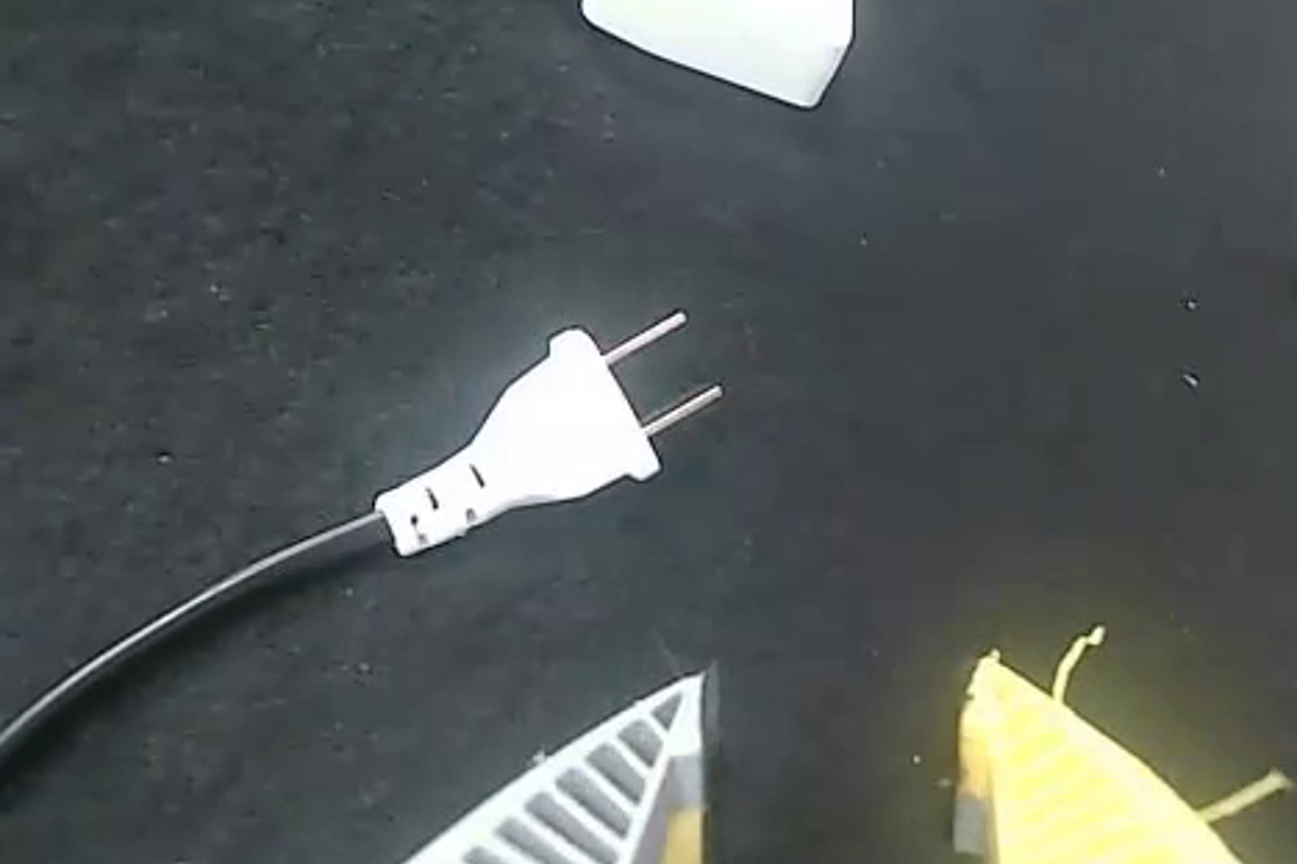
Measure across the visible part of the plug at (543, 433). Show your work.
Actual size ≈ 2.1 cm
Edges: (524, 374), (564, 498)
Apparent size = sqrt((564 - 524)^2 + (498 - 374)^2) = 130 px
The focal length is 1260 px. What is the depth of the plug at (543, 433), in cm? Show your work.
Distance = focal length * actual size / apparent size = 1260 * 2.1 / 130 = 20.4 cm
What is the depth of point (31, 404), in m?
0.170
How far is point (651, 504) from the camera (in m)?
0.198
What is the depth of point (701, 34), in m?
0.240
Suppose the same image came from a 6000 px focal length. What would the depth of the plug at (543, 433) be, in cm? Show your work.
Distance = focal length * actual size / apparent size = 6000 * 2.1 / 130 = 96.9 cm
